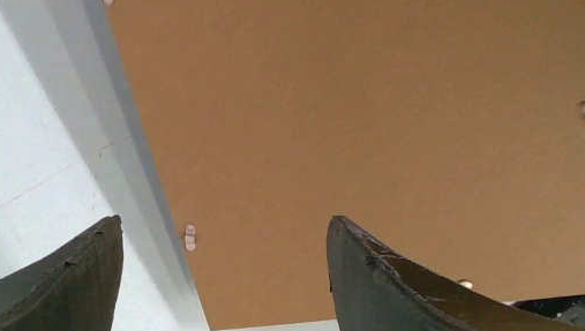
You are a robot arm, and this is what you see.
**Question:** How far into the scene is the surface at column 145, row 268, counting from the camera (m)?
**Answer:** Somewhere near 0.419m.

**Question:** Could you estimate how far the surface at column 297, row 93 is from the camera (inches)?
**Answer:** Somewhere near 13.4in.

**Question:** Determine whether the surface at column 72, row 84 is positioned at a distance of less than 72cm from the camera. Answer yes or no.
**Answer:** Yes

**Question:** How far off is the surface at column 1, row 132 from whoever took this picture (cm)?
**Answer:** I'd say 38.2cm.

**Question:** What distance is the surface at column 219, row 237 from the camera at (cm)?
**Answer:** About 37.9cm.

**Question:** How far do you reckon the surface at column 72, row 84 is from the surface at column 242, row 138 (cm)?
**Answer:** Around 16.5cm, point to point.

